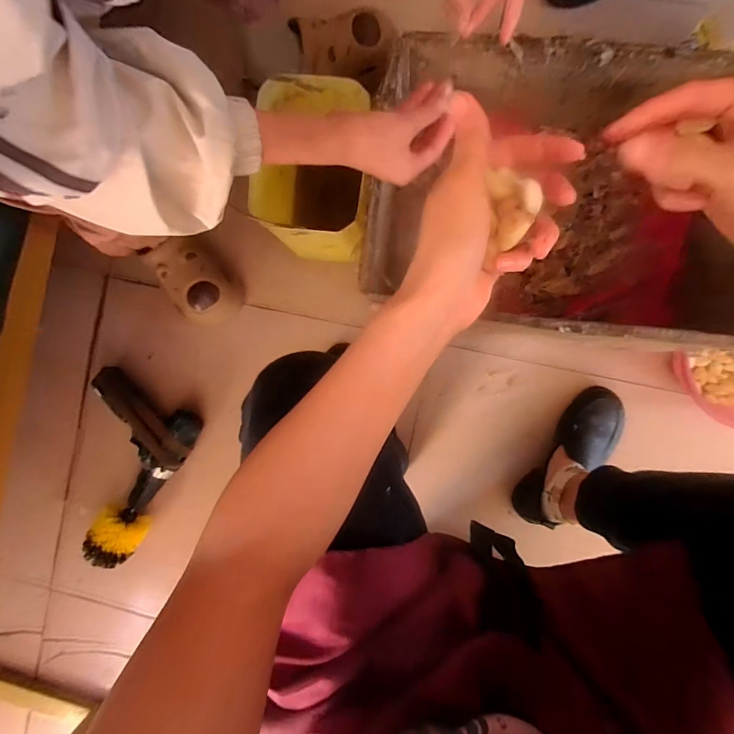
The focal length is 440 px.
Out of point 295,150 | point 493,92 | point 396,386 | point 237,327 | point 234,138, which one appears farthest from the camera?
point 237,327

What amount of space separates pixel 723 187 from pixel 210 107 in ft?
1.02

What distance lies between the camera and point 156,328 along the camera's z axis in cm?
75.1

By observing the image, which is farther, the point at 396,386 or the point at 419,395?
the point at 419,395

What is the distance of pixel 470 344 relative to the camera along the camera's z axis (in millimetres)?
728

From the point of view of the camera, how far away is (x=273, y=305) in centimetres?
79.8

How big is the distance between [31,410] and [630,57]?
38.51 inches

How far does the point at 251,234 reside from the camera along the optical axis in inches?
28.92

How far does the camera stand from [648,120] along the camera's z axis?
0.25 m

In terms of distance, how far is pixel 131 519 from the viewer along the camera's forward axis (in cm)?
73.9

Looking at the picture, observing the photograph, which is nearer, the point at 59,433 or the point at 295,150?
the point at 295,150

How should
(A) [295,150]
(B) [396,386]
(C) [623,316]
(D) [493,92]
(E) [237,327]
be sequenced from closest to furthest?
(B) [396,386]
(A) [295,150]
(D) [493,92]
(C) [623,316]
(E) [237,327]

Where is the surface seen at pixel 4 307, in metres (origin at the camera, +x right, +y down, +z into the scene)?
(-0.319, -0.052, 0.383)

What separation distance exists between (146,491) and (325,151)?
638mm

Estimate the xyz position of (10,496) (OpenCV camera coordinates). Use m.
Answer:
(-0.596, 0.216, 0.728)

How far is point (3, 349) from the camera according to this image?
39.3 cm

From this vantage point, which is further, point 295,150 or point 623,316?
point 623,316

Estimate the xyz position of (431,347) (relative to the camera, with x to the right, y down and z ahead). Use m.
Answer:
(0.037, -0.011, 0.250)

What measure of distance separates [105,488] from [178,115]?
0.79 m

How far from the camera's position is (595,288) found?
0.68 meters

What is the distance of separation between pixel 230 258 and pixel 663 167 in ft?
2.05

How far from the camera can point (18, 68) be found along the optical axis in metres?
0.17

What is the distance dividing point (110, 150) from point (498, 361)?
1.994ft
